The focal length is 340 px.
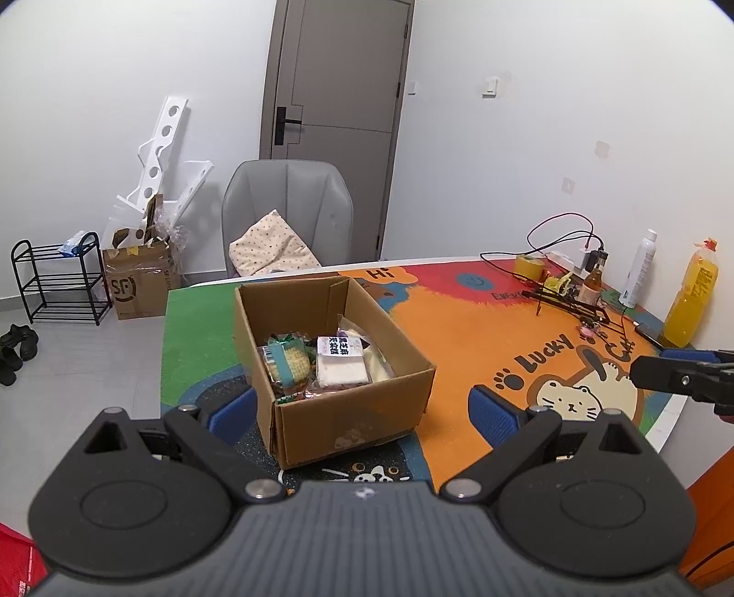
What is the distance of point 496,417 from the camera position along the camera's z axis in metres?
0.115

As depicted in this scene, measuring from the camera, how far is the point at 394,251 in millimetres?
2271

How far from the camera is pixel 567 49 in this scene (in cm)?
83.8

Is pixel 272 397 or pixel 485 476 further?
pixel 272 397

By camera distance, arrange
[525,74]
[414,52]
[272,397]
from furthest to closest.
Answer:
[414,52] > [525,74] > [272,397]

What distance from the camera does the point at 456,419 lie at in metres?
0.387

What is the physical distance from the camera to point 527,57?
1.023 m

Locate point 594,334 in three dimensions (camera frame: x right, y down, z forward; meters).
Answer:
(0.495, 0.057, 0.613)

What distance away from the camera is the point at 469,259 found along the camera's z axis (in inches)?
35.02

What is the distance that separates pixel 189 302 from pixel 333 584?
1.934ft

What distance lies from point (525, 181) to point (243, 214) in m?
1.096

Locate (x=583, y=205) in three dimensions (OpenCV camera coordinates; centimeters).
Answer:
(77.1, -36.0, 98.6)

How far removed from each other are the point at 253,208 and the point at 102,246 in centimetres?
101.5

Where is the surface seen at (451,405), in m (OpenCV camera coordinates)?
(0.110, 0.123, 0.409)

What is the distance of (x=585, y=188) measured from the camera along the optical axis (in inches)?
37.95

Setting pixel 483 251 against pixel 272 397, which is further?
pixel 483 251

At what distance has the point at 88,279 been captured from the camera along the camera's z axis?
1.506 meters

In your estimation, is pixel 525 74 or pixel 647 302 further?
pixel 525 74

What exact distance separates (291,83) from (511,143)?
1275mm

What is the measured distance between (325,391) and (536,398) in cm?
30.5

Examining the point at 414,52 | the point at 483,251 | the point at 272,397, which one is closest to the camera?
the point at 272,397

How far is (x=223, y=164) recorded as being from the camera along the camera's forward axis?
1738 millimetres

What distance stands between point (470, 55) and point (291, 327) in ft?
5.449
